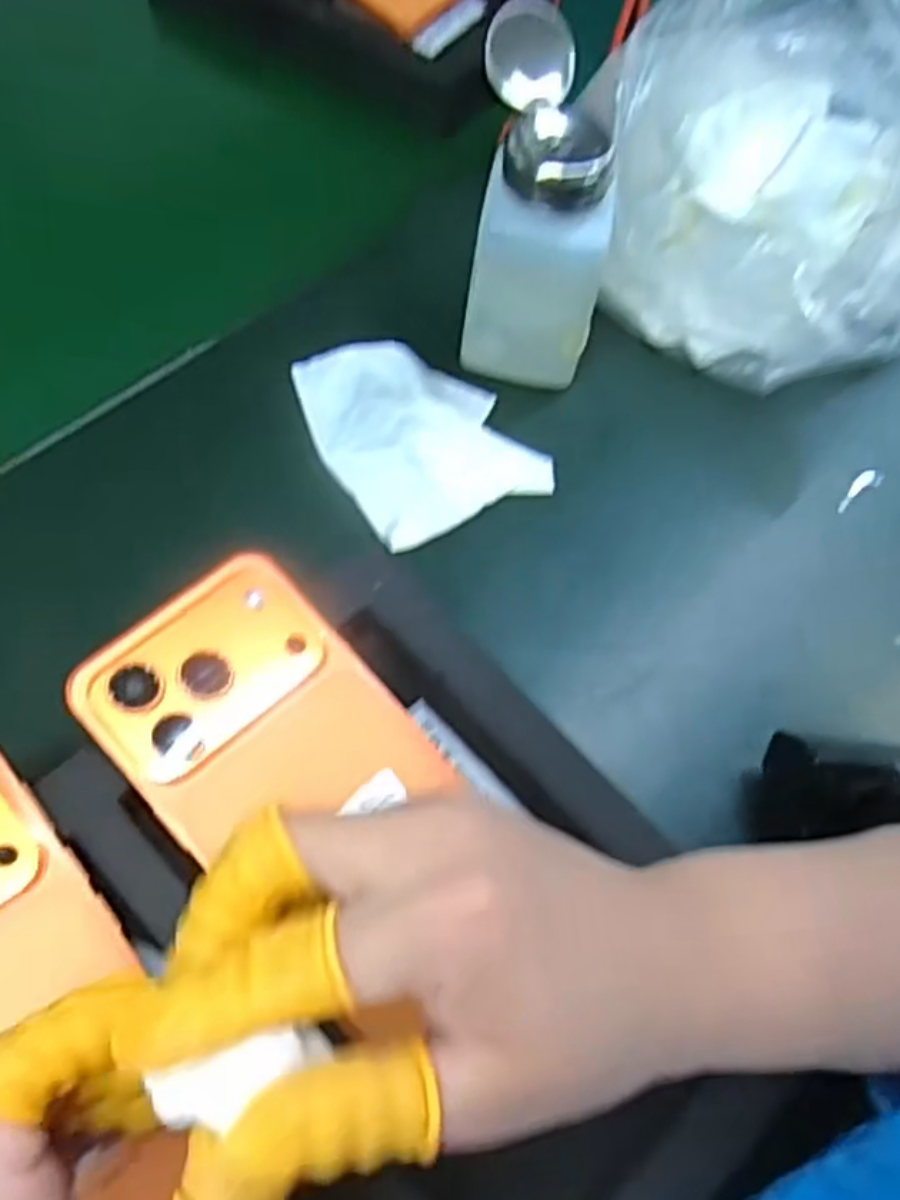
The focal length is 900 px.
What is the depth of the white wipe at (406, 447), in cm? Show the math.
Edge pixels: (340, 346), (420, 547)
Real size ~ 9.2 cm
Size in the image = sqrt((420 - 340)**2 + (547 - 346)**2) = 216 px
Depth = focal length * real size / size in the image = 900 * 9.2 / 216 = 38.3 cm
